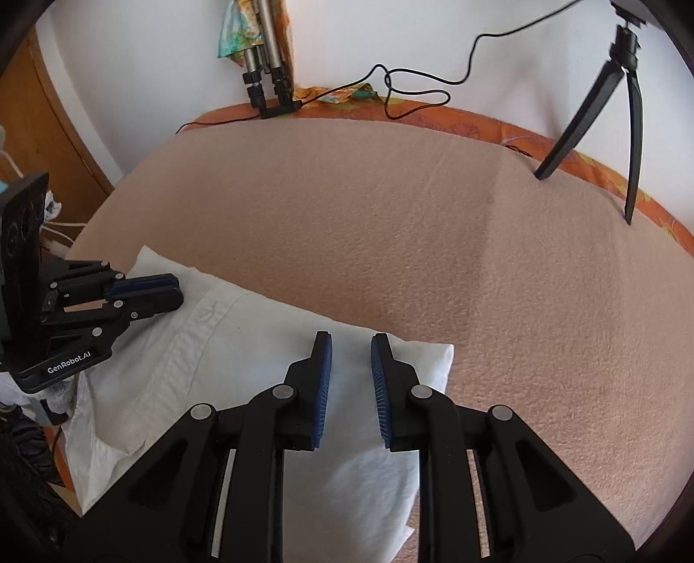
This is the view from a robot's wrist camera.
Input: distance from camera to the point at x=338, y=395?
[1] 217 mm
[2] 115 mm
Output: [2] 115 mm
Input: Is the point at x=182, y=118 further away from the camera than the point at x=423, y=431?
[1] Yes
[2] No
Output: [1] Yes
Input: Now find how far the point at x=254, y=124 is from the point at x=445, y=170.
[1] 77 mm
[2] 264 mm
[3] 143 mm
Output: [2] 264 mm
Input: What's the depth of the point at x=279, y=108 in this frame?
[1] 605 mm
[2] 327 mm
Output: [2] 327 mm
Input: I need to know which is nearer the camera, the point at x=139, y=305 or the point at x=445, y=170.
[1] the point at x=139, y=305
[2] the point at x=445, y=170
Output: [1] the point at x=139, y=305
